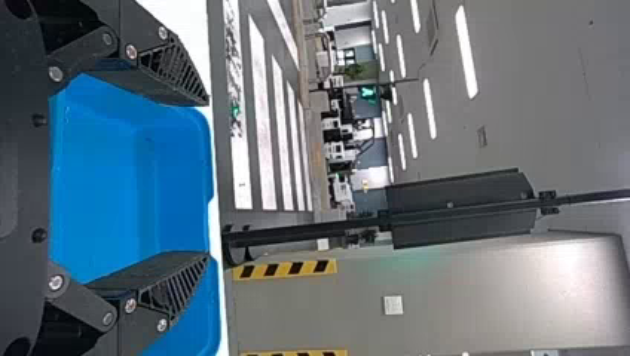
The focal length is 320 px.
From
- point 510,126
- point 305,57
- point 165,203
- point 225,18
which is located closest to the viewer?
point 165,203

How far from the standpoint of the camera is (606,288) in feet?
6.83

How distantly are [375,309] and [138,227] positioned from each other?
215.0cm

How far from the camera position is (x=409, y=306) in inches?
88.21

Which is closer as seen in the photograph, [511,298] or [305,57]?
[511,298]

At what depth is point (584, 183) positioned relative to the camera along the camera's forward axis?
243.3cm

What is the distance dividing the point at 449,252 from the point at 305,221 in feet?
11.87

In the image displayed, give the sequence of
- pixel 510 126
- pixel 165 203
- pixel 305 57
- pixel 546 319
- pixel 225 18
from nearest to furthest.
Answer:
1. pixel 165 203
2. pixel 546 319
3. pixel 225 18
4. pixel 510 126
5. pixel 305 57

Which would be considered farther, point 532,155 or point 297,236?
point 532,155

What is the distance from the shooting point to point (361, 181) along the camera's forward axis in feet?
27.13

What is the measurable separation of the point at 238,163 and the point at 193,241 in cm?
245.1

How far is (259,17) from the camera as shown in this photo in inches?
158.87

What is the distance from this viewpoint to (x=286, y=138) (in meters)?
4.79

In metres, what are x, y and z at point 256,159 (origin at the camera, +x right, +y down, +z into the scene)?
(-0.652, -0.175, 3.309)

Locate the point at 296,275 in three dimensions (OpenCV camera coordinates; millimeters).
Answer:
(-174, 729, 2379)

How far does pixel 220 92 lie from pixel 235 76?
44.2 cm

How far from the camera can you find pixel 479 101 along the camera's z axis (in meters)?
4.19

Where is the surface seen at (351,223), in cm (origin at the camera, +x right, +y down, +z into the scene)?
(15.8, 23.7, 163.3)

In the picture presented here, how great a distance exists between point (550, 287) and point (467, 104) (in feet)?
10.19

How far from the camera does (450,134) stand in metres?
5.42

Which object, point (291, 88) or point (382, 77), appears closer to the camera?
point (291, 88)

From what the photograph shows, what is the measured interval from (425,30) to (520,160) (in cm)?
367.5

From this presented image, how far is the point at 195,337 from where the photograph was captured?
408mm
